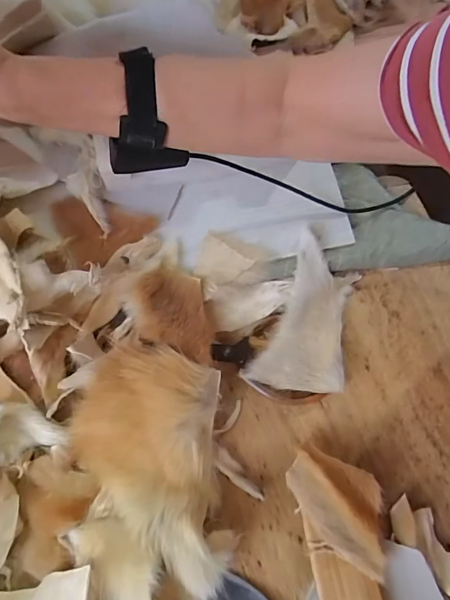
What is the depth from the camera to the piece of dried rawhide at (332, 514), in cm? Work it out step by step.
Edges: (297, 451), (384, 580)
Physical span across the line of sight ≈ 13.7 cm
Span in the image = √((384 - 297)² + (580 - 451)²) = 156 px
Focal length ≈ 420 px
Depth = focal length × physical span / span in the image = 420 × 13.7 / 156 = 36.9 cm
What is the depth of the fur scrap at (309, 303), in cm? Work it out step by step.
Edges: (309, 229), (245, 379)
Physical span across the line of sight ≈ 17.8 cm
Span in the image = √((309 - 245)² + (379 - 229)²) = 163 px
Depth = focal length × physical span / span in the image = 420 × 17.8 / 163 = 45.9 cm
